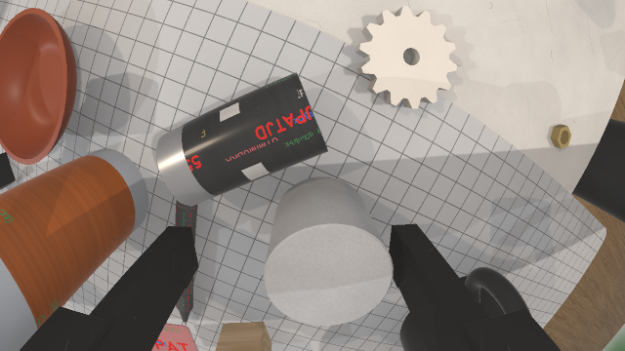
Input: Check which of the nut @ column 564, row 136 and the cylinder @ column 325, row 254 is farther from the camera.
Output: the nut
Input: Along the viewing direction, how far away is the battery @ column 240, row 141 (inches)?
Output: approximately 3.8 in
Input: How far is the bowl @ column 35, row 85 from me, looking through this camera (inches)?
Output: approximately 4.3 in
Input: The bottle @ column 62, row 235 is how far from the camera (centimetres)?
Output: approximately 7.2 cm
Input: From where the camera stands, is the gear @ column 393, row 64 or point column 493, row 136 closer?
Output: the gear @ column 393, row 64
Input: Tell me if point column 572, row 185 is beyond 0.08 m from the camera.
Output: yes
